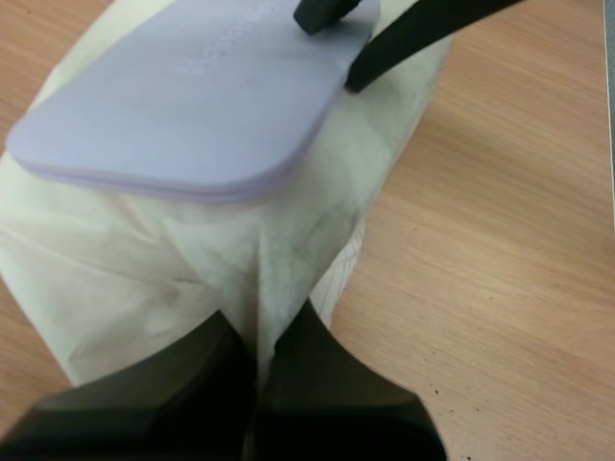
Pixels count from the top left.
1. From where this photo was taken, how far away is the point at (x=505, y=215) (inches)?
7.7 inches or so.
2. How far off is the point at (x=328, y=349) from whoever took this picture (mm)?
81 millimeters or so.
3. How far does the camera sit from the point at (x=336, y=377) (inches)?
The camera is 2.6 inches from the point at (x=336, y=377).
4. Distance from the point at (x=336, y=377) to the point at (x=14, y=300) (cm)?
Straight line: 13.2 centimeters.
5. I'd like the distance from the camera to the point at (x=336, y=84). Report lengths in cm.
Somewhere near 10.4 centimeters.
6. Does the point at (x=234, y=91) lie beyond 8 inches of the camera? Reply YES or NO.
NO
